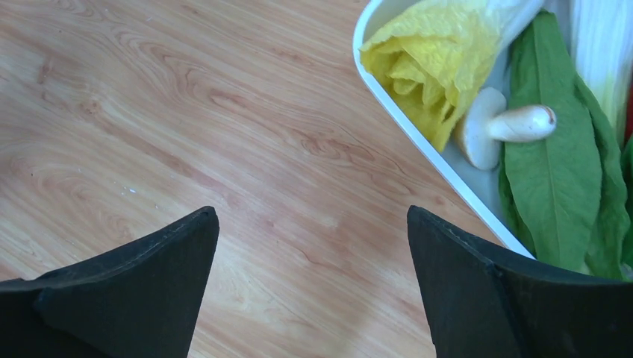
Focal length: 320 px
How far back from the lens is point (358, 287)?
13.2 in.
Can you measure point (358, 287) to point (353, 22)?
About 11.7 in, straight-line.
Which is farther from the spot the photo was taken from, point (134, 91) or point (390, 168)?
It would be point (134, 91).
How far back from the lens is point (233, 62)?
Maybe 15.1 in.
